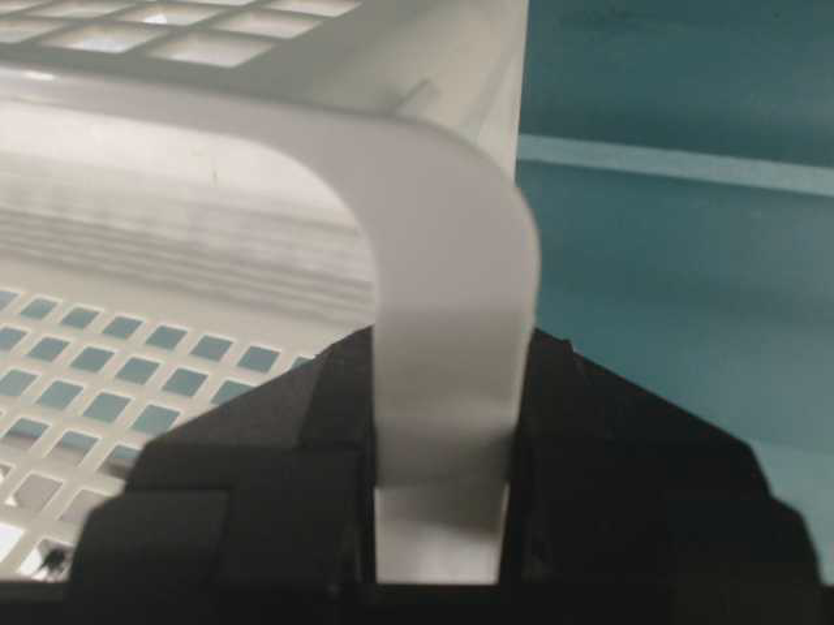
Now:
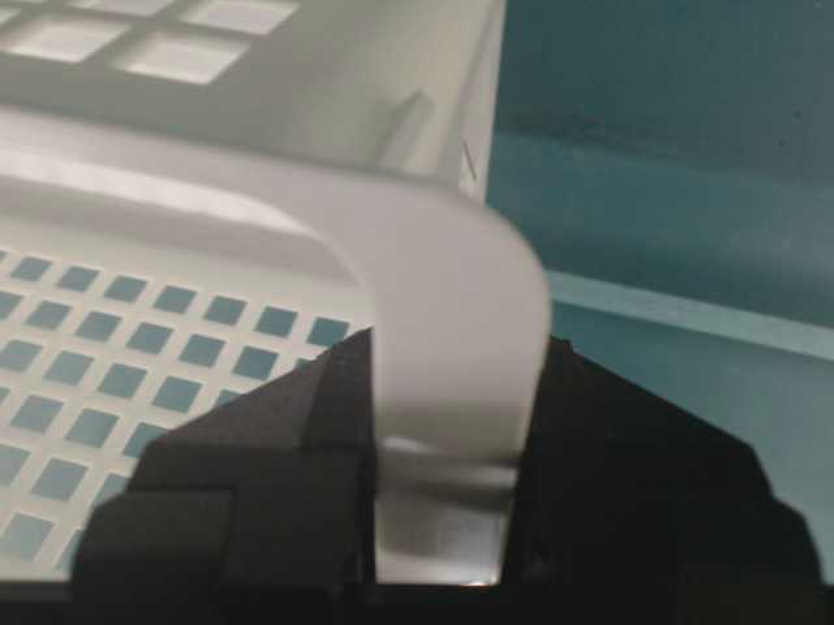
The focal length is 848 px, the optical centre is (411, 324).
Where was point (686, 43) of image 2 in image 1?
out of view
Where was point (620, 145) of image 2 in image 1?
[650, 29]
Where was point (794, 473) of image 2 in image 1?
[816, 304]
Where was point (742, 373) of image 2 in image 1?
[764, 217]
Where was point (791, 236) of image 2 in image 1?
[793, 91]
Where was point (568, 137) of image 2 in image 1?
[608, 27]
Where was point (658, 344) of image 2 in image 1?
[693, 199]
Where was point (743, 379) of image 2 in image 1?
[766, 223]
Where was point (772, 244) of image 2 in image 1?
[778, 100]
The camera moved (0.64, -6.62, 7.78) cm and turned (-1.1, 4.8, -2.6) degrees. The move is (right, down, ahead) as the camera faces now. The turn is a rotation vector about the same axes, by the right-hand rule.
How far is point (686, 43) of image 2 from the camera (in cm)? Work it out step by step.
Same point in image 1: out of view, so can't triangulate
Depth by eye ≈ 25.5 cm
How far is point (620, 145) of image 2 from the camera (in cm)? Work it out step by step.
Same point in image 1: (650, 29)
Lens distortion: small
With the camera's turn undone = (650, 29) rotated by (1.1, -4.8, 2.6) degrees = (589, 26)
Disparity in y = 26 − 145 = -119 px
Pixels from centre = 26 − 324 = -298 px
Depth = (focal length × move down − pixels from centre × move ahead) / disparity = (848 × (-6.62) − (-298) × 7.78) / (-119) = (-5613.76 − (-2318.44)) / (-119) = -3295.32 / (-119) = 27.7 cm
